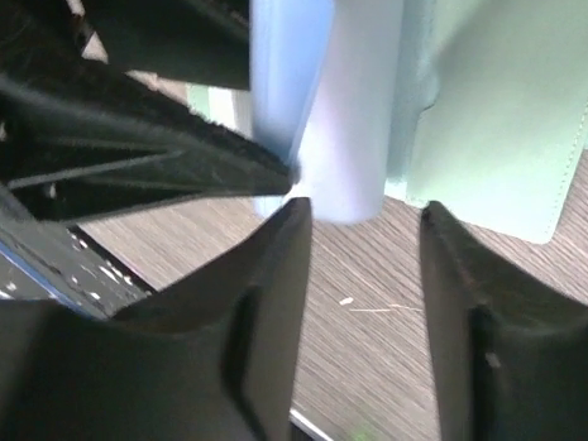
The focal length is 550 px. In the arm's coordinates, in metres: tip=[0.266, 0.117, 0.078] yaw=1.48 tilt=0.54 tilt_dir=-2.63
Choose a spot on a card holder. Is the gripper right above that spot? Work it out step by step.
Card holder: at (515, 10)
Where the gripper would land: (422, 118)
Offset right in the image ≈ 0.030 m
Offset up in the image ≈ 0.043 m
Image right, in the arm's axes = (cos(yaw), sin(yaw)) = (cos(1.48), sin(1.48)) = (0.091, 0.996)
Image up, in the arm's axes = (-sin(yaw), cos(yaw)) = (-0.996, 0.091)
Move = offset right × image right + offset up × image up = 0.030 × (0.091, 0.996) + 0.043 × (-0.996, 0.091) = (-0.040, 0.034) m
Goal = tip + move = (0.266, 0.117) + (-0.040, 0.034) = (0.226, 0.151) m
Distance to move = √((-0.040)² + 0.034²) = 0.052 m
Lined up (within 0.02 m)? 0.052 ≥ 0.02, so no
